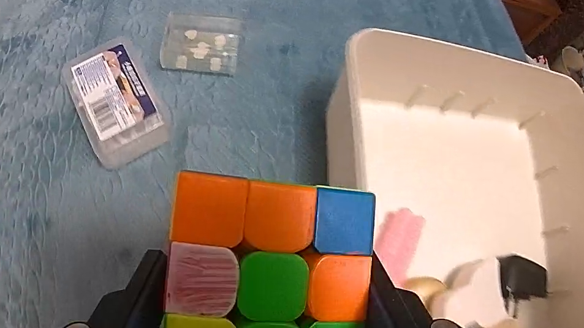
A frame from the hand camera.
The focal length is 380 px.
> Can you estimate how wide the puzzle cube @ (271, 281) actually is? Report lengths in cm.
1.7 cm
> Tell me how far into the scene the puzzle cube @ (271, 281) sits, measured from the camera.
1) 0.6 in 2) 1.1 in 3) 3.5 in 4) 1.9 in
3
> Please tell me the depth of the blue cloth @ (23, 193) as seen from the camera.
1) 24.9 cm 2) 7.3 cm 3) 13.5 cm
1
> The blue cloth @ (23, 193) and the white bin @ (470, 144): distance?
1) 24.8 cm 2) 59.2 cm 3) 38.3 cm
3
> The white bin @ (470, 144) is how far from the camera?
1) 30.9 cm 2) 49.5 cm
1
